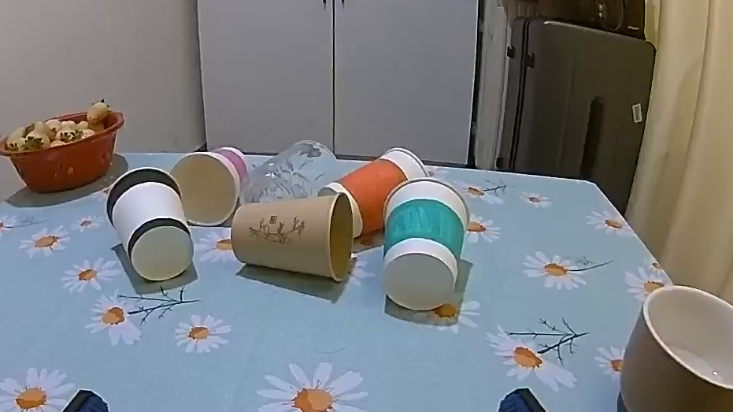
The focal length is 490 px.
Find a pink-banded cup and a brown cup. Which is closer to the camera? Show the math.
Pink-banded cup: pixel (210, 186), depth ~ 47.0 cm
Brown cup: pixel (293, 233), depth ~ 36.8 cm
Comparison: 36.8 < 47.0
Answer: brown cup
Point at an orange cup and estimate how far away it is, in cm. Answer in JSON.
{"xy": [372, 188], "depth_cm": 43.0}
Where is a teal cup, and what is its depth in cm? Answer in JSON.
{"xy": [423, 243], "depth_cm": 33.2}
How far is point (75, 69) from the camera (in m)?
1.05
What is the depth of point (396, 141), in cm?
172.5
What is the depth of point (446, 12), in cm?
144.6
